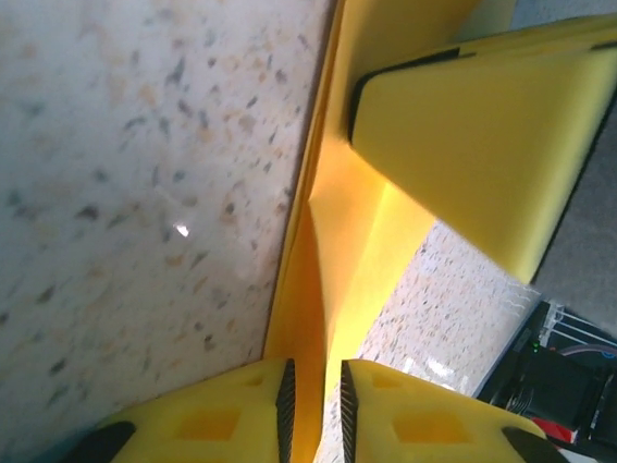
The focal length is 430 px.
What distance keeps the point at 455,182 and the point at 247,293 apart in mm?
43

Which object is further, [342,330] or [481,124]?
[342,330]

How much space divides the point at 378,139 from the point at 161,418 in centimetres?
5.9

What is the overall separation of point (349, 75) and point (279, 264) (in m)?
0.039

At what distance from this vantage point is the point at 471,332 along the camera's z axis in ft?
0.820

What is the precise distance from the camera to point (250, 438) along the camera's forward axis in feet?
0.200

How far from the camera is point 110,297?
0.195ft

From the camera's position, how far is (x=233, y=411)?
0.070 metres

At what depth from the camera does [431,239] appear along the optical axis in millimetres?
148

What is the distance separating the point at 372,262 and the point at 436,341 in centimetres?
10.0

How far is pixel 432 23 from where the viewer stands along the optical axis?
0.099 m

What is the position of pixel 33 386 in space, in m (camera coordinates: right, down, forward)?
(-0.036, 0.020, 0.055)

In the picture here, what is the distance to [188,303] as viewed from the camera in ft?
0.233

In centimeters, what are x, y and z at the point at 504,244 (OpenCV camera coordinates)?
(3.0, 0.2, 6.5)

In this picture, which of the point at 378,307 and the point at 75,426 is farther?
the point at 378,307

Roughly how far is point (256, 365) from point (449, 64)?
65 mm

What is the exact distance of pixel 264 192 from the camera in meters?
0.076

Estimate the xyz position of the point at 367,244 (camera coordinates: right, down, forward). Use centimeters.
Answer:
(1.5, 0.3, 11.0)

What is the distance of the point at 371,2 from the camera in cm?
7.9

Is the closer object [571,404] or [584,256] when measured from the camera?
[584,256]

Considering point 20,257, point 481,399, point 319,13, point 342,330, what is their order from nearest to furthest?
point 20,257
point 319,13
point 342,330
point 481,399

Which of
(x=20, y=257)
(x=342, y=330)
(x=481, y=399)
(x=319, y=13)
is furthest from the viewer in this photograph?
(x=481, y=399)

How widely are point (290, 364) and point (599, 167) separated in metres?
0.063
